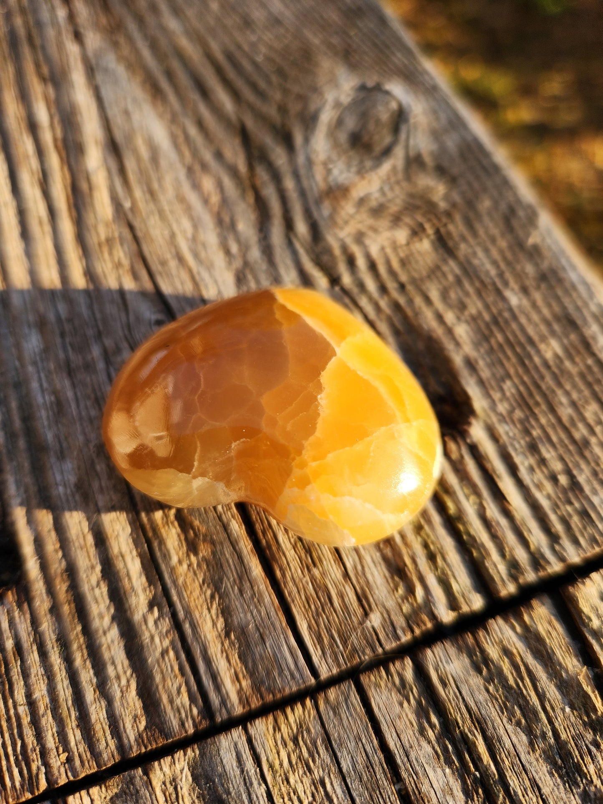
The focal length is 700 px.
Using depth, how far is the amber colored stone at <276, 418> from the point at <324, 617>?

Roughly 4.0 cm.

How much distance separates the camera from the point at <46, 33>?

Close to 17.9 cm.

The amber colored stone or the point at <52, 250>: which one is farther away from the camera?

The more distant is the point at <52, 250>.

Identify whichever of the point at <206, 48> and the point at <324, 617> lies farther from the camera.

I'd go with the point at <206, 48>.

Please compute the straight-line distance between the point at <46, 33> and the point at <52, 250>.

It's about 6.3 cm.

